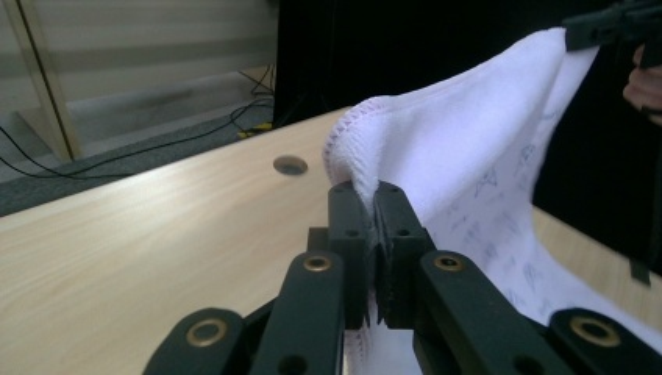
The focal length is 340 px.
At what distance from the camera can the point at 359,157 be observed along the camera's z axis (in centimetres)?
11.4

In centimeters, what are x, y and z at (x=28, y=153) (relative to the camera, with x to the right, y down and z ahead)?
(-113.3, -12.7, 125.9)

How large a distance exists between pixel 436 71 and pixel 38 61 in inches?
50.60

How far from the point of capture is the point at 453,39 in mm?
1011

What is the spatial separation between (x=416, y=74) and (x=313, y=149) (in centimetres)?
76.0

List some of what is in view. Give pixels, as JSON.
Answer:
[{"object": "stitched hem", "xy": [367, 205]}]

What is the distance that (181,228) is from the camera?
1.179 ft

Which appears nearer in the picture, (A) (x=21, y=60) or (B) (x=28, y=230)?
(B) (x=28, y=230)

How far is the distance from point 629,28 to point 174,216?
460mm

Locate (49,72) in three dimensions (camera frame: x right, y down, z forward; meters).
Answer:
(-0.940, -0.384, 1.120)

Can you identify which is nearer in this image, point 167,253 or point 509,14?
point 167,253

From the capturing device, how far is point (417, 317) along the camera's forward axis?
0.08 metres

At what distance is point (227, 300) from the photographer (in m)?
0.31

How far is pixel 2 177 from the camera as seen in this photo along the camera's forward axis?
117.1 cm

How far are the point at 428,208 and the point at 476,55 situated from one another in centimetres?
99.0

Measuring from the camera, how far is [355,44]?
1246 mm

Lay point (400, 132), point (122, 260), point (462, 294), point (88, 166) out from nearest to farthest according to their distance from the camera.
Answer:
point (462, 294) → point (400, 132) → point (122, 260) → point (88, 166)

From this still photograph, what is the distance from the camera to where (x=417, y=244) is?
7.8 centimetres
